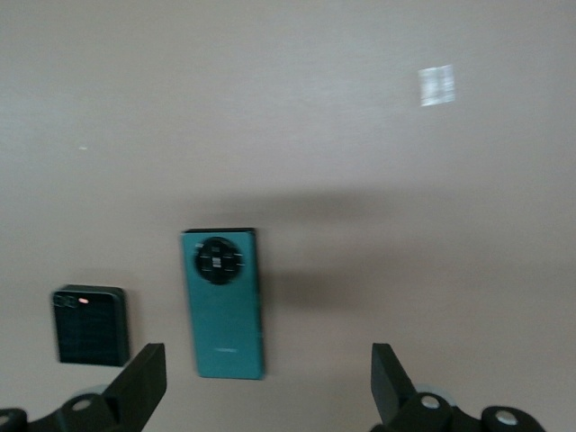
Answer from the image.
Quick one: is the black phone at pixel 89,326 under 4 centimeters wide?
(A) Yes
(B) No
B
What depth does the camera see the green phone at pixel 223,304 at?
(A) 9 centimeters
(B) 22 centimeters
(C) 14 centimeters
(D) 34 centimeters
D
